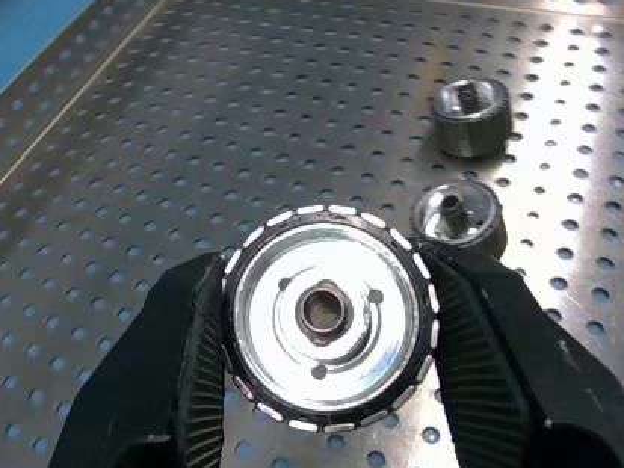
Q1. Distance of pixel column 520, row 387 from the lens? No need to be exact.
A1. The camera is separated from pixel column 520, row 387 by 7 centimetres.

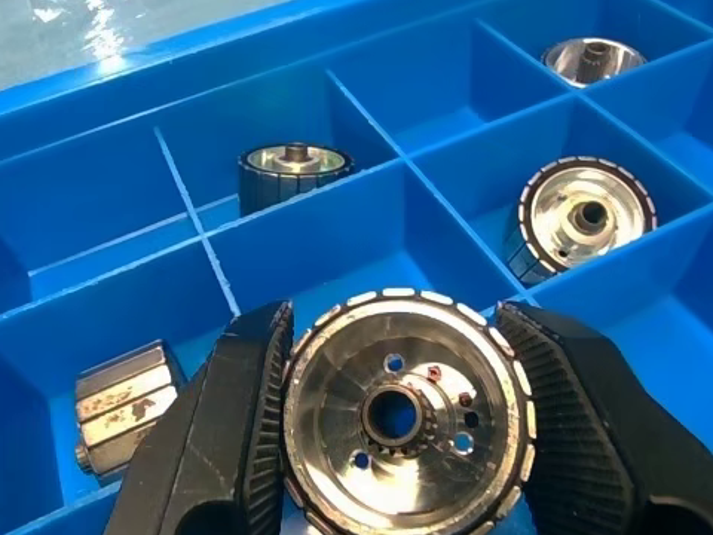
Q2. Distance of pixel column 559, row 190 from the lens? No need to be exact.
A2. The camera is separated from pixel column 559, row 190 by 15 centimetres.

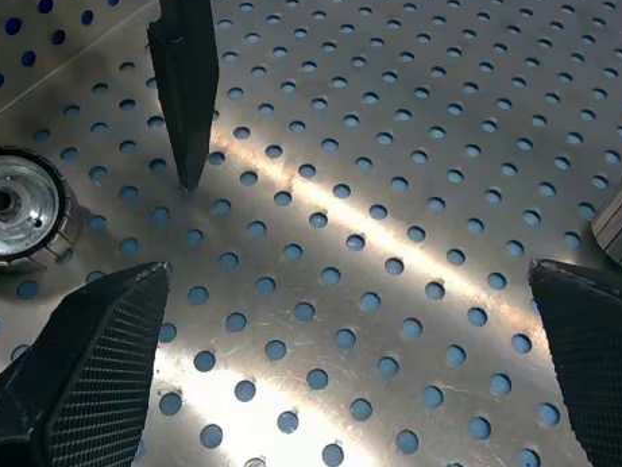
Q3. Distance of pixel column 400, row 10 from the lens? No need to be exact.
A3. The camera is separated from pixel column 400, row 10 by 26 centimetres.

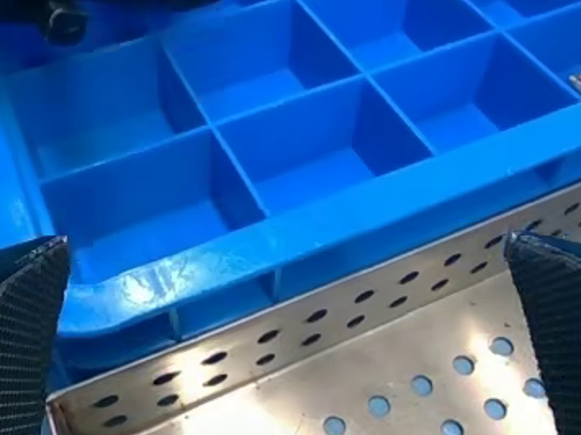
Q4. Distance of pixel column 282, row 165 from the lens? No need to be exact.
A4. The camera is separated from pixel column 282, row 165 by 24 centimetres.

